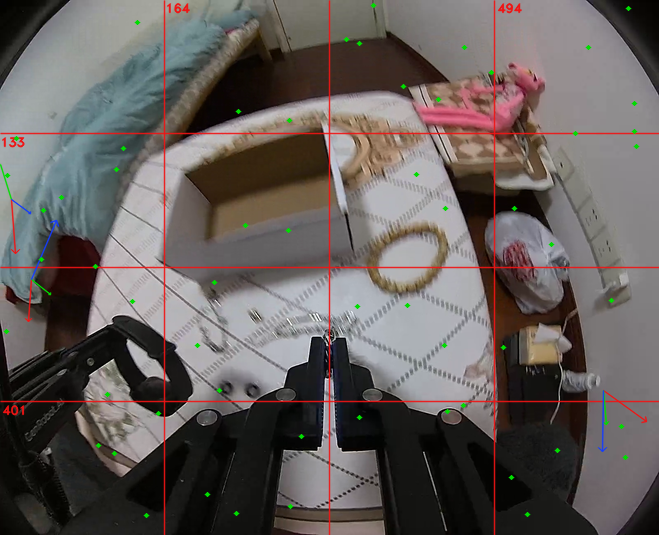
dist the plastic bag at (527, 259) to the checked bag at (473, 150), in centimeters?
32.4 cm
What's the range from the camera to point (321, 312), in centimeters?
23.0 cm
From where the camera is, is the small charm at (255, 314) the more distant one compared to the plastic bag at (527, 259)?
nope
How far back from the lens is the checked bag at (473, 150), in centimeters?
54.2 cm
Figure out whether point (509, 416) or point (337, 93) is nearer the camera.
point (509, 416)
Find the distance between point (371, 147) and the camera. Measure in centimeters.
29.5 cm
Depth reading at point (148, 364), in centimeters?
24.3 cm
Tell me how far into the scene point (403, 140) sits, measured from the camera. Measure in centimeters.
29.1 cm
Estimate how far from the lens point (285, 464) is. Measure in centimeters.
18.4 cm
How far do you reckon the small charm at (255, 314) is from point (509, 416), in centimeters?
69.7 cm
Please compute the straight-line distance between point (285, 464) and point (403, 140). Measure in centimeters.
39.4 cm
